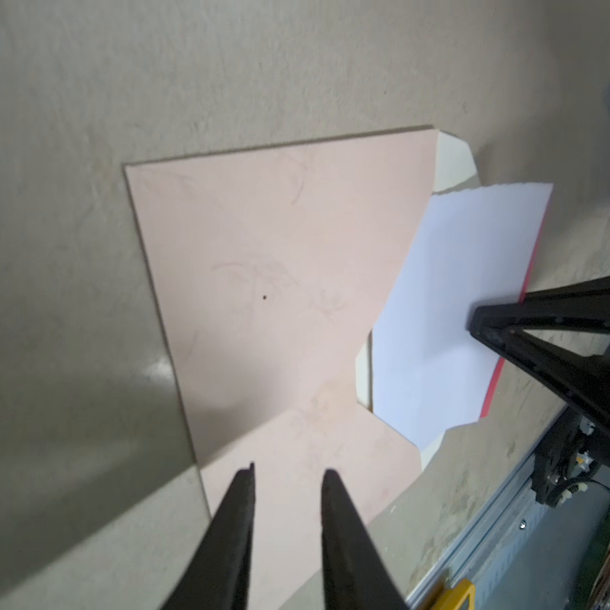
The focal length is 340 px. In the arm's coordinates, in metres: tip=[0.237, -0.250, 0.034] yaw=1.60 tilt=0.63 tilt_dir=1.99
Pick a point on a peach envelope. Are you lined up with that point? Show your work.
Peach envelope: pixel (272, 275)
Going straight down, the gripper lands at: (244, 444)
Error right in the image ≈ 0.010 m
Error up in the image ≈ 0.053 m
Image right, in the arm's axes = (cos(yaw), sin(yaw)) = (cos(1.60), sin(1.60)) = (-0.029, 1.000)
Image up, in the arm's axes = (-sin(yaw), cos(yaw)) = (-1.000, -0.029)
Move = error right * image right + error up * image up = 0.010 * (-0.029, 1.000) + 0.053 * (-1.000, -0.029) = (-0.053, 0.008) m
New position = tip + move = (0.237, -0.250) + (-0.053, 0.008) = (0.184, -0.242) m
Distance to move = sqrt((-0.053)^2 + 0.008^2) = 0.054 m
Lined up (within 0.02 m)? 0.054 >= 0.02, so no
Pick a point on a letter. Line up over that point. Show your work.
Letter: pixel (452, 295)
Going straight down, the gripper lands at: (244, 444)
Error right in the image ≈ 0.107 m
Error up in the image ≈ 0.034 m
Image right, in the arm's axes = (cos(yaw), sin(yaw)) = (cos(1.60), sin(1.60)) = (-0.029, 1.000)
Image up, in the arm's axes = (-sin(yaw), cos(yaw)) = (-1.000, -0.029)
Move = error right * image right + error up * image up = 0.107 * (-0.029, 1.000) + 0.034 * (-1.000, -0.029) = (-0.037, 0.106) m
New position = tip + move = (0.237, -0.250) + (-0.037, 0.106) = (0.200, -0.144) m
Distance to move = sqrt((-0.037)^2 + 0.106^2) = 0.112 m
Lined up to begin with (within 0.02 m)? 0.112 >= 0.02, so no
